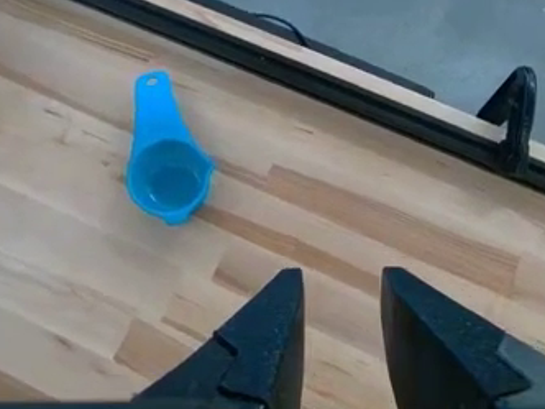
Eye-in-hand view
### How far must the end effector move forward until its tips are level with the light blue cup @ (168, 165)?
32.9 centimetres

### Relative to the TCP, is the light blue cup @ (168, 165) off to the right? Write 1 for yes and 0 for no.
0

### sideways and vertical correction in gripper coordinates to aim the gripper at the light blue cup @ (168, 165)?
left by 11.9 centimetres / down by 7.4 centimetres

